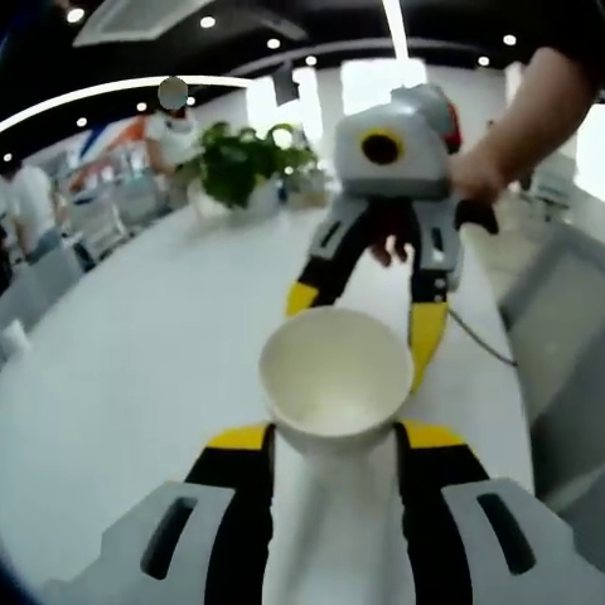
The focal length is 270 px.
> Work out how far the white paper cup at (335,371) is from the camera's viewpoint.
About 14 cm
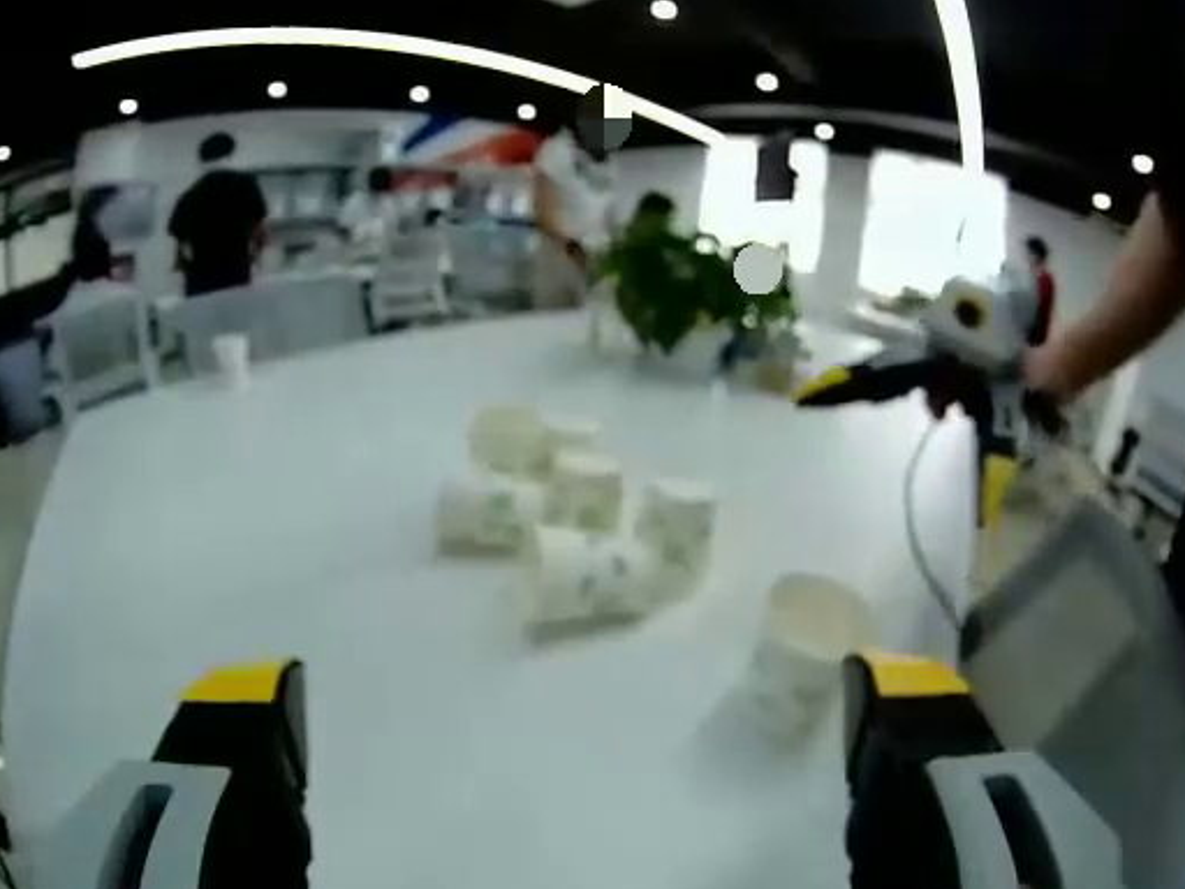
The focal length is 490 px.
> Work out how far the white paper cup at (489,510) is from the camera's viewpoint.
About 39 cm
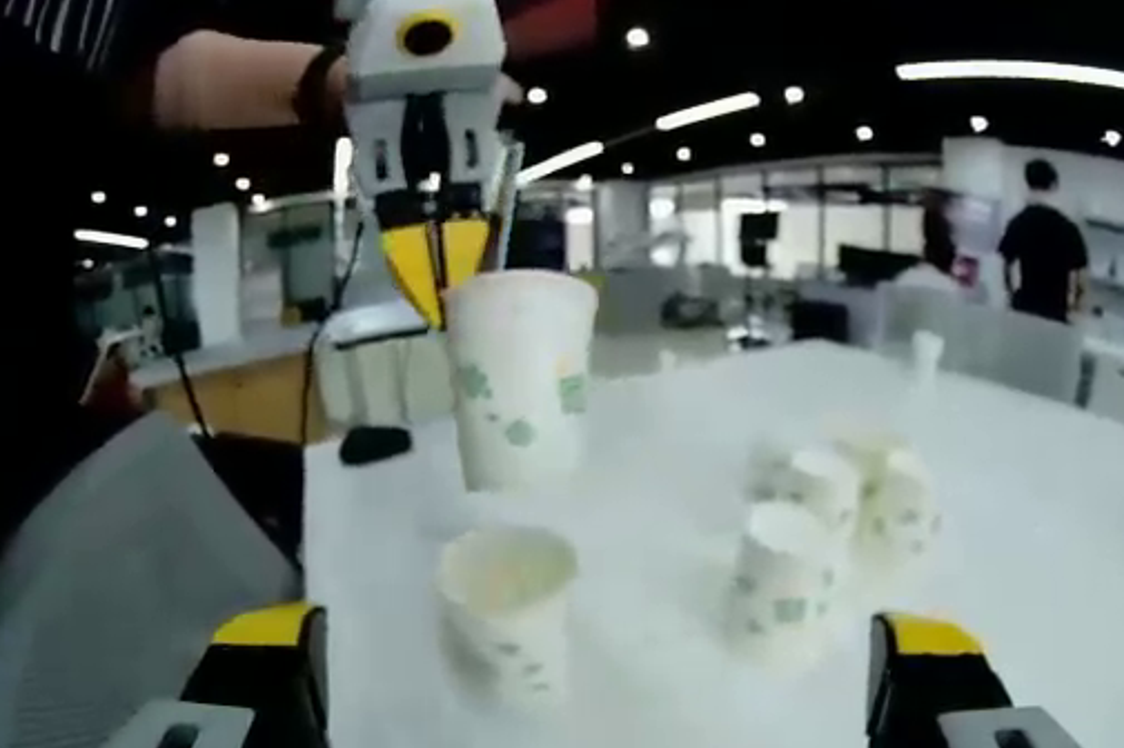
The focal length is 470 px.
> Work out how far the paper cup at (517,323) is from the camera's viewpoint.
About 18 cm
